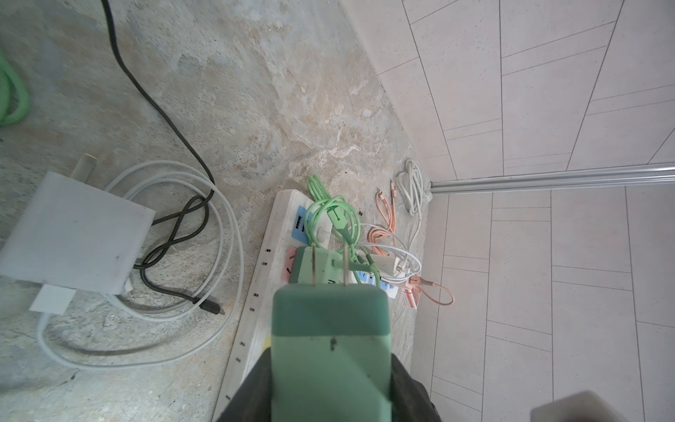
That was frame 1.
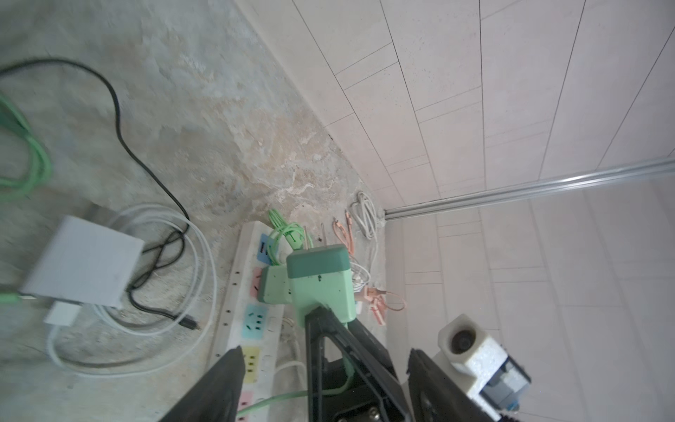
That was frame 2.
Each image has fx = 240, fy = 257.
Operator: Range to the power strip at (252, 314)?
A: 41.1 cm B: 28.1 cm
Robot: B
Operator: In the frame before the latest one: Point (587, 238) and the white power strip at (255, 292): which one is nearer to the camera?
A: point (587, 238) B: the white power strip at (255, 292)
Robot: B
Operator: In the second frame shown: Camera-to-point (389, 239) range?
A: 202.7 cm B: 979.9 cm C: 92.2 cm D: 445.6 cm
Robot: C
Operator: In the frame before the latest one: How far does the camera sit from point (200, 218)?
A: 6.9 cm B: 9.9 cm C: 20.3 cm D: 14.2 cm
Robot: C
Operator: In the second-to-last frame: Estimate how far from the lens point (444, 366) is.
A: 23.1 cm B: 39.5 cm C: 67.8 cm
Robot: C
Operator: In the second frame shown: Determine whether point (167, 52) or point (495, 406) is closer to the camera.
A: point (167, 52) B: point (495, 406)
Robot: B
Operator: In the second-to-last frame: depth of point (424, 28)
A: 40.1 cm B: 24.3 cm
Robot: A
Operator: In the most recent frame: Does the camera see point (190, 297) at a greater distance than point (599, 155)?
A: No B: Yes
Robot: A
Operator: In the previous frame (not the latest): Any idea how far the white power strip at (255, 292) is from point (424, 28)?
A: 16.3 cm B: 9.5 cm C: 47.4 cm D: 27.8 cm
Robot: C
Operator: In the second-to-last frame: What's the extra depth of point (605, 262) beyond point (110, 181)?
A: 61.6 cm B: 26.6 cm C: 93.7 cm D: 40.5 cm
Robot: D
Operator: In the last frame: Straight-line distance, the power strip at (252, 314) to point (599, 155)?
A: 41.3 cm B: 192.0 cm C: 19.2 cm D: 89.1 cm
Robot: D
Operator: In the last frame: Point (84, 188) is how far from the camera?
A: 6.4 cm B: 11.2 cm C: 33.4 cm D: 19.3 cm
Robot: D
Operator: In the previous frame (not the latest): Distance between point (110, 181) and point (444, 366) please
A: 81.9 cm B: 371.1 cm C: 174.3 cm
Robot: A
